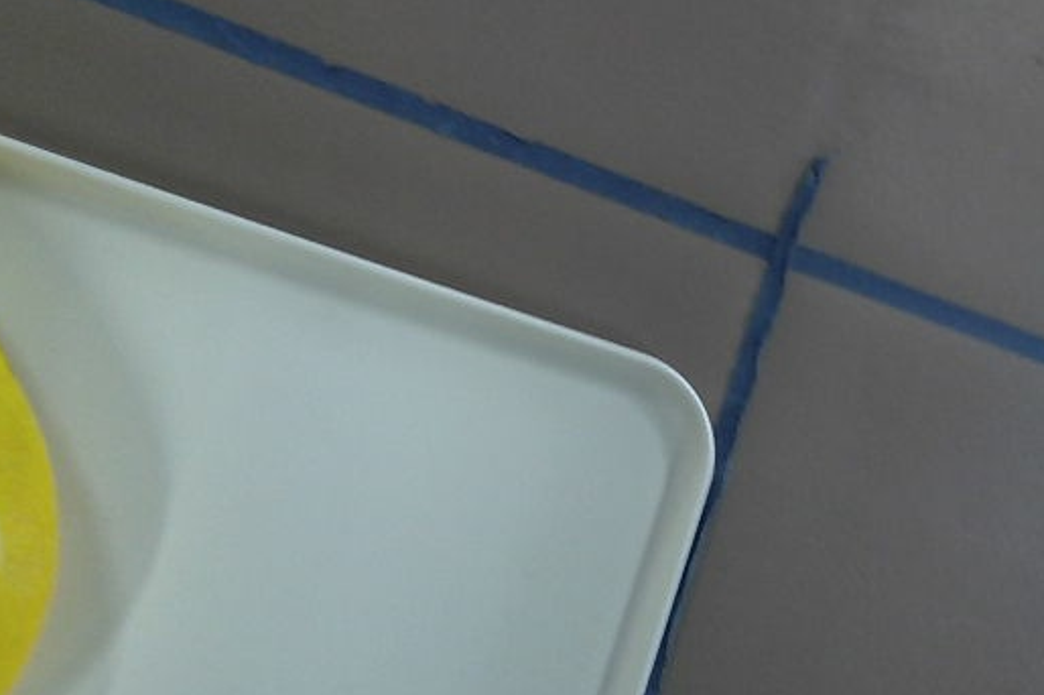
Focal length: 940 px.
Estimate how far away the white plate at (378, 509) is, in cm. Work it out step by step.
Physical span ≈ 19.7 cm
Edge pixels: (61, 495), (703, 495)
Apparent span = 703 − 61 = 642 px
Distance = focal length × physical span ÷ apparent span = 940 × 19.7 ÷ 642 = 28.8 cm
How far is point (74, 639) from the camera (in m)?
0.28
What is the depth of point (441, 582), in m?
0.30
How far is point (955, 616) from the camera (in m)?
0.36
